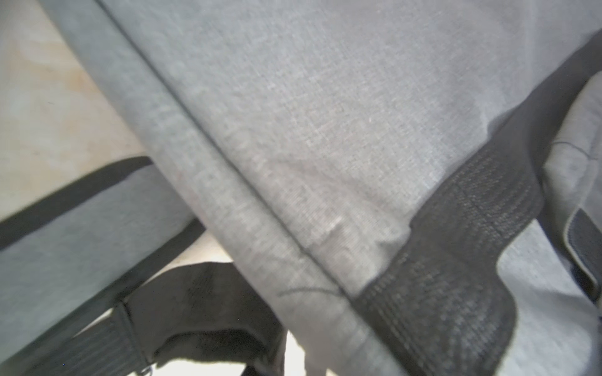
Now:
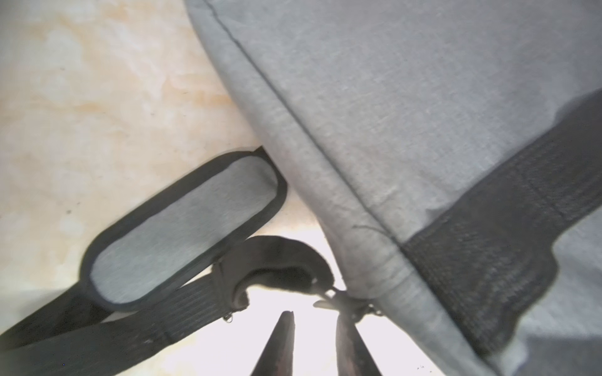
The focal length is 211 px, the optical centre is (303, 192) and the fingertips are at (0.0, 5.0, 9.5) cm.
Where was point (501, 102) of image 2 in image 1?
[441, 113]
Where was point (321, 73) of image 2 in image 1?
[239, 63]
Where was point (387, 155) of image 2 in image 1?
[326, 174]
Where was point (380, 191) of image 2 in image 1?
[320, 226]
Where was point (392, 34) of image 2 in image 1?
[329, 26]
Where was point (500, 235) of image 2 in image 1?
[462, 271]
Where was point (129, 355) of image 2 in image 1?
out of view
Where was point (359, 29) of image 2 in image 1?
[290, 13]
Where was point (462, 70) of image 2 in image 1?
[403, 76]
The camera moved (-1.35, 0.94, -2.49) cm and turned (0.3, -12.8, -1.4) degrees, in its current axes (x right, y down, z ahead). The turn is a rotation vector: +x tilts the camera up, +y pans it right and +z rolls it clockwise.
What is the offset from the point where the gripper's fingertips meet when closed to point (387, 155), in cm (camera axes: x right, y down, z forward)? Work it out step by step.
In image 1: (326, 174)
Lens distortion: small
With the camera's turn undone = (326, 174) rotated by (-0.3, 12.8, 1.4) degrees = (376, 175)
Shift in y = 175 - 155 = 20 px
Pixels from centre = 175 - 192 = -17 px
Depth = (focal length × move down - pixels from centre × move ahead) / shift = (211 × 0.94 - (-17) × (-2.49)) / 20 = (198.34 - 42.33) / 20 = 156.01 / 20 = 7.8 cm
Right of the camera = (x - centre x) × depth / focal length = (387 - 303) × 7.8 / 211 = 3.1 cm
Down from the camera = (y - centre y) × depth / focal length = (155 - 192) × 7.8 / 211 = -1.4 cm
From the fingertips = (right, down, depth) - fingertips = (3.1, -1.4, 7.8) - (0.0, 5.0, 9.5) = (3.1, -6.4, -1.7) cm
Would closing now pinch that exact spot? no
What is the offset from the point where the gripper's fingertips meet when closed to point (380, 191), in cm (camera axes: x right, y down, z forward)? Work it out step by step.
In image 1: (320, 226)
Lens distortion: small
With the camera's turn undone = (320, 226) rotated by (-0.3, 12.8, 1.4) degrees = (368, 230)
Shift in y = 230 - 191 = 39 px
Pixels from centre = 230 - 192 = 38 px
Depth = (focal length × move down - pixels from centre × move ahead) / shift = (211 × 0.94 - 38 × (-2.49)) / 39 = (198.34 - (-94.62)) / 39 = 292.96 / 39 = 7.5 cm
Right of the camera = (x - centre x) × depth / focal length = (380 - 303) × 7.5 / 211 = 2.7 cm
Down from the camera = (y - centre y) × depth / focal length = (191 - 192) × 7.5 / 211 = 0.0 cm
From the fingertips = (right, down, depth) - fingertips = (2.7, 0.0, 7.5) - (0.0, 5.0, 9.5) = (2.7, -5.0, -2.0) cm
Would closing now pinch that exact spot? no
